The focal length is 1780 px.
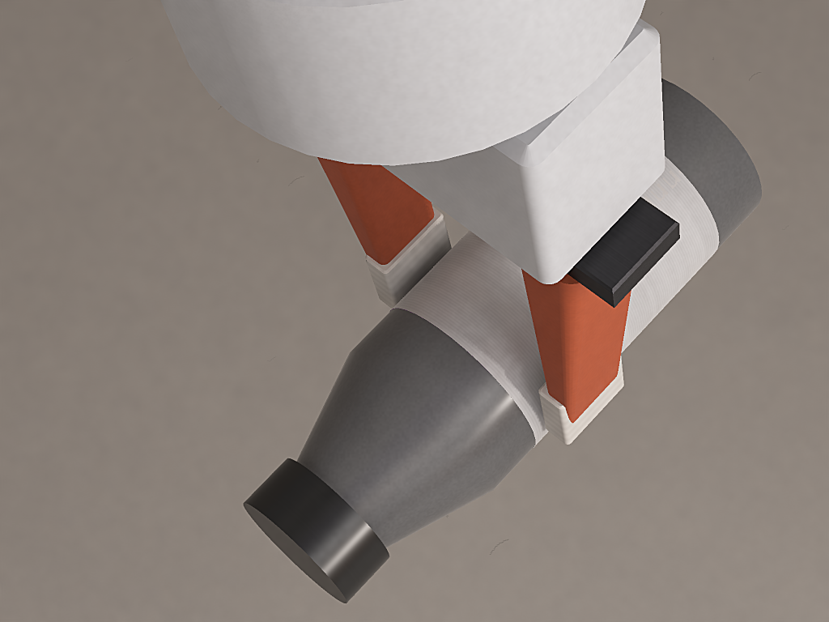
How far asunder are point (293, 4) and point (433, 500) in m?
0.16

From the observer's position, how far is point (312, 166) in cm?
103.2

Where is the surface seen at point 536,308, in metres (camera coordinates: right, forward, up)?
(0.022, 0.321, 0.000)

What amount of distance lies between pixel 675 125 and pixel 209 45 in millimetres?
160

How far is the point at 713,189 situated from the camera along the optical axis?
1.255 ft

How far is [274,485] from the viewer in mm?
366

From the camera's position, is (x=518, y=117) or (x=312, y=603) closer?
(x=518, y=117)

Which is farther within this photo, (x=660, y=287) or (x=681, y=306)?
(x=681, y=306)

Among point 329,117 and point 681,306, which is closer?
point 329,117

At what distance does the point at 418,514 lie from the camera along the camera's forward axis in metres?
0.37

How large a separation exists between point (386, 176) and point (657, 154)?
8.0cm

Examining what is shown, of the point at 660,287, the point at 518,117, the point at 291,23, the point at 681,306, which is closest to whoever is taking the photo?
the point at 291,23

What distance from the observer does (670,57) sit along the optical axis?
1.12m

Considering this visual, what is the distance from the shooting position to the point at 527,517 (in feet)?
2.71

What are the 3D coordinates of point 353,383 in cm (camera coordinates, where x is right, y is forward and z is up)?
(-1.3, 37.0, -1.5)

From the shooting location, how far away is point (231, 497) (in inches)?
32.88

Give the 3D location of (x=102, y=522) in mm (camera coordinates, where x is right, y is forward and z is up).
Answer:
(-144, 824, -98)

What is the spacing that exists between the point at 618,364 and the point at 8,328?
617mm

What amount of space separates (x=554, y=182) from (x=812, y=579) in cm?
57.1

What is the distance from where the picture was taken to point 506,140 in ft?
0.85

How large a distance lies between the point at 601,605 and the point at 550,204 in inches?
21.28

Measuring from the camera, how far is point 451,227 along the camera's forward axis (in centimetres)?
98.9

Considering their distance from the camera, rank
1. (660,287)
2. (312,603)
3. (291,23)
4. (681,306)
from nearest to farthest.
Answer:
(291,23) → (660,287) → (312,603) → (681,306)
